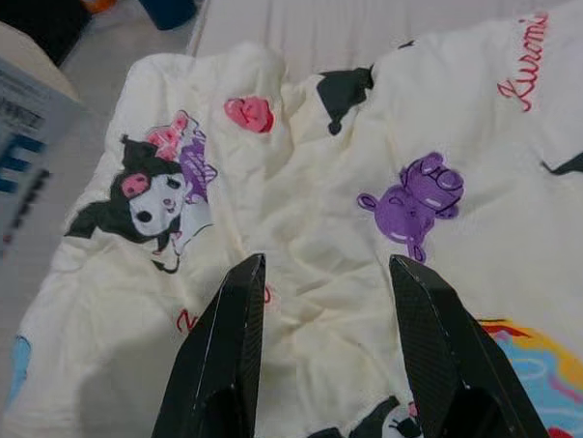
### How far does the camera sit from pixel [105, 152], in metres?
0.623

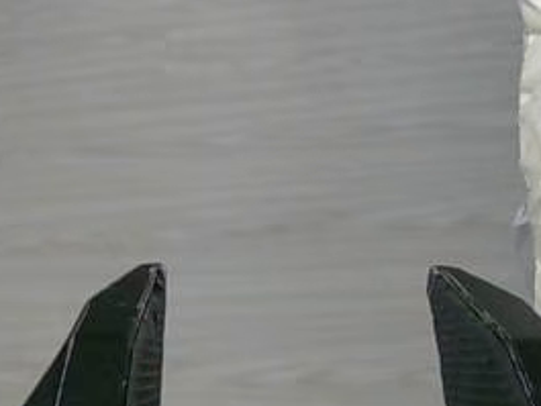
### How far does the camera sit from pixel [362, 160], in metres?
1.014

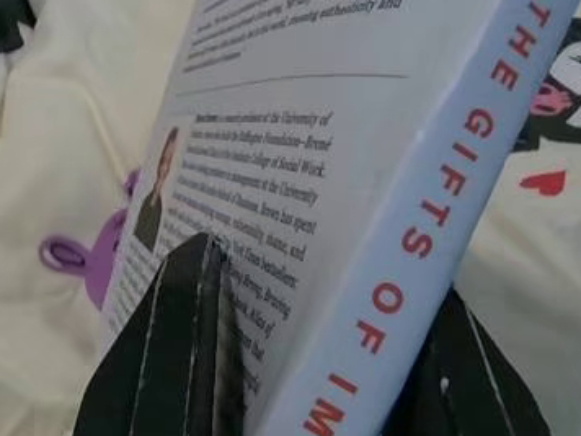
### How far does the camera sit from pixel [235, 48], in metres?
0.156

